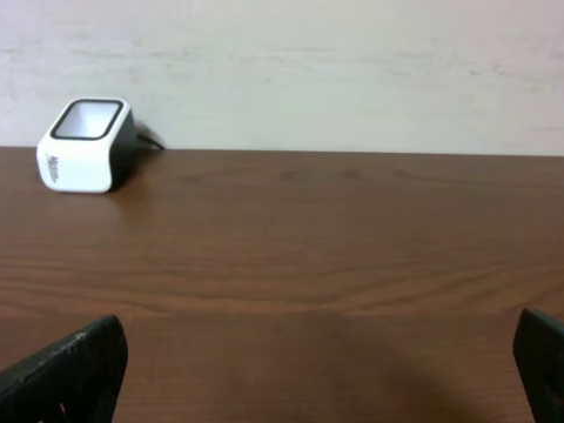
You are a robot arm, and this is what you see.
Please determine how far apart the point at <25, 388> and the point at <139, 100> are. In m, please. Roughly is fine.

0.57 m

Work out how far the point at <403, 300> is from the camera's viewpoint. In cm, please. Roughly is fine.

33 cm

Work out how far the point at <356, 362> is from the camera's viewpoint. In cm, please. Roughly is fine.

27 cm

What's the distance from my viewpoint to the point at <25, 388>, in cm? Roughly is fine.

7 cm

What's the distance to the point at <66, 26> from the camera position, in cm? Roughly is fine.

53 cm

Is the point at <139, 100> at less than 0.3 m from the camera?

no

